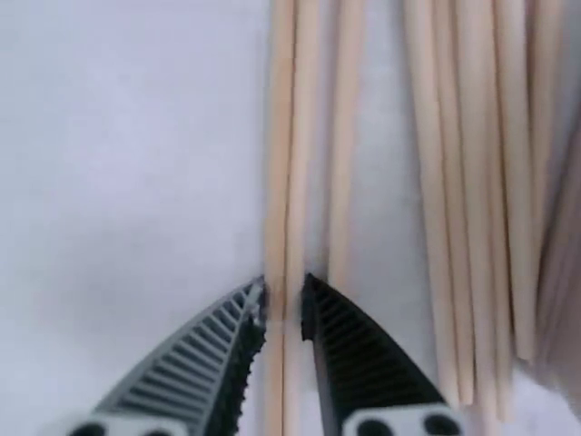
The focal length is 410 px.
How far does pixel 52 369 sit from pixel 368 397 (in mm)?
132

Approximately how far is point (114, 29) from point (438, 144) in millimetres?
96

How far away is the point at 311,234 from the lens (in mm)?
135

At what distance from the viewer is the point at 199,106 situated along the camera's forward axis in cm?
12.1

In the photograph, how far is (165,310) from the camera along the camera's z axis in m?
0.147

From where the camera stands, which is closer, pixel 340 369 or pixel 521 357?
pixel 340 369

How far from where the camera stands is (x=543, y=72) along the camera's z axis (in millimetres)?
111

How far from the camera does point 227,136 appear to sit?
0.124 meters

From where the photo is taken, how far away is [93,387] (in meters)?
0.161

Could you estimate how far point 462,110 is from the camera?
0.376ft

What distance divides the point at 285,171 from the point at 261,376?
0.244 ft

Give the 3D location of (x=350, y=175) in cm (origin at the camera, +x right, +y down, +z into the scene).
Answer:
(1.8, -1.3, 12.6)

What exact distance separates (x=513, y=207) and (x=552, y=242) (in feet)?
0.065

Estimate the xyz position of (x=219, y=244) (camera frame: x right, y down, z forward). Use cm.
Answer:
(-2.4, 0.9, 13.7)

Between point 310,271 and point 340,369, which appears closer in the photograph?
point 340,369

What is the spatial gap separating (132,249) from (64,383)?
69 mm

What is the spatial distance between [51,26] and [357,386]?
12.3cm

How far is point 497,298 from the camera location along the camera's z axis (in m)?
0.131

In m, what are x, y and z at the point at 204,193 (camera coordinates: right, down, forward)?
(-0.028, -0.008, 0.131)

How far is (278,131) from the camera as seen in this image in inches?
4.80
